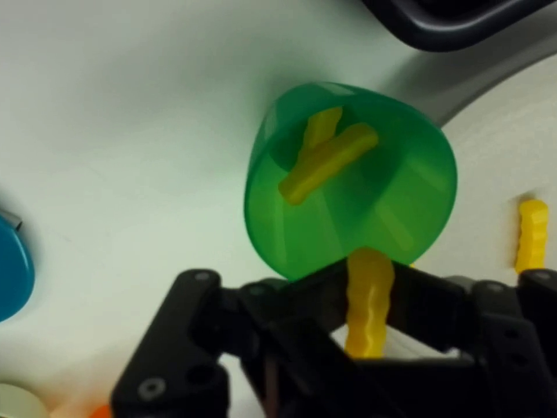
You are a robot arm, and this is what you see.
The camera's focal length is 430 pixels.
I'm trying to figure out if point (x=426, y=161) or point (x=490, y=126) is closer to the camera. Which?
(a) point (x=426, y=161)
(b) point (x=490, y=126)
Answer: a
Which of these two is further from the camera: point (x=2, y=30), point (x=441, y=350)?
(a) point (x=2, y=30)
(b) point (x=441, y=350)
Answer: a
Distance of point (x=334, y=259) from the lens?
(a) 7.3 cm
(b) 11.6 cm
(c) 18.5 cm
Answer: c
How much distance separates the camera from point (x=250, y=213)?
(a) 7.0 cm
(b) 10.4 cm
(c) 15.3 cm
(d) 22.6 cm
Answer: c
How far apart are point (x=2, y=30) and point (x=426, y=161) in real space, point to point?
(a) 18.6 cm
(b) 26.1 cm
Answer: a
